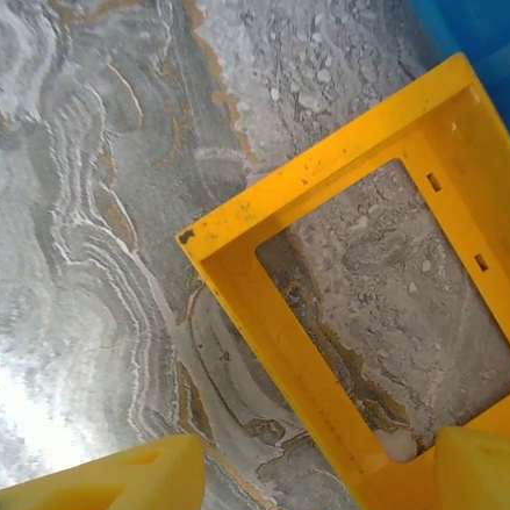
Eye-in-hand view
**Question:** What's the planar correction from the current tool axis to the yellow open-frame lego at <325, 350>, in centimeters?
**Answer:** 0.2cm right and 0.5cm up

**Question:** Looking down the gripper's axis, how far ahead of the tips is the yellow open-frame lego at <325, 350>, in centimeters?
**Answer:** 3.0cm

